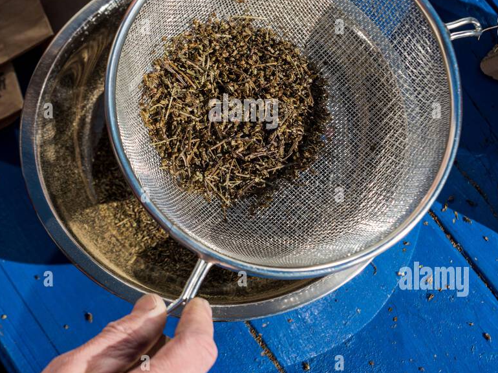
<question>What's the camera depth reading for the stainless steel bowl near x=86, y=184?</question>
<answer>20.3 in</answer>
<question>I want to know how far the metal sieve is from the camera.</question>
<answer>20.6 in</answer>
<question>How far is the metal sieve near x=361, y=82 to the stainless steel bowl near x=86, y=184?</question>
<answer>7.3 in</answer>
